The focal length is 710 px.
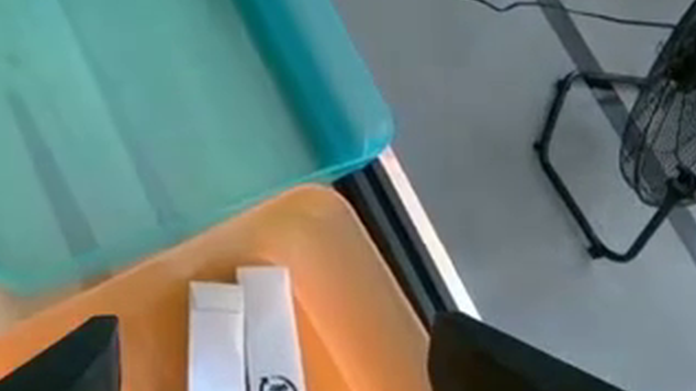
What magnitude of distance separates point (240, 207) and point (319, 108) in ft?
0.205

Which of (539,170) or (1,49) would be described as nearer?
(1,49)

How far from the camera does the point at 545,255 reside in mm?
1546

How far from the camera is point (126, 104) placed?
345 mm

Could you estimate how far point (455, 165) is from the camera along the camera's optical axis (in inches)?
60.24

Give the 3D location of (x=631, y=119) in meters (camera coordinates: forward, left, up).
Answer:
(1.599, -0.572, 0.155)

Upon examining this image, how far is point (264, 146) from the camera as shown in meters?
0.369

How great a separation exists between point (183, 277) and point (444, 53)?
138.6 centimetres

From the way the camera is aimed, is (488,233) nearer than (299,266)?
No

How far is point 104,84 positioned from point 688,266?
64.07 inches

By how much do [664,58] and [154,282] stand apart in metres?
1.470

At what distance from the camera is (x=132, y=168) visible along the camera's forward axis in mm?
334

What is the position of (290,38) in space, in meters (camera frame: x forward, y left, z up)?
(0.361, 0.030, 0.079)

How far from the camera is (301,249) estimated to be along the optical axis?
33.5 centimetres

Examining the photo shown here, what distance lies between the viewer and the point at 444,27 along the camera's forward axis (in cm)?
166.0

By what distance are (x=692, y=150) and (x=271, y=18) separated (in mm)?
1178

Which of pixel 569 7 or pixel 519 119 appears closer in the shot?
pixel 519 119

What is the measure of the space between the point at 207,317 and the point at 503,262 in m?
1.238

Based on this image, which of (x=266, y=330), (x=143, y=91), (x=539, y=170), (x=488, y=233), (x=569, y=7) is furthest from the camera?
(x=569, y=7)

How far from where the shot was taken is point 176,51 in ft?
1.206

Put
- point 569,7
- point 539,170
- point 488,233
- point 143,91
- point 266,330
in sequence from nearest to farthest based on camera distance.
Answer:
point 266,330 → point 143,91 → point 488,233 → point 539,170 → point 569,7

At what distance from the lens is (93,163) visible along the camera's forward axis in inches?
12.85

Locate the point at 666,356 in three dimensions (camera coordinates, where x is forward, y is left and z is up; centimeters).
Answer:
(158.6, -64.3, -33.5)
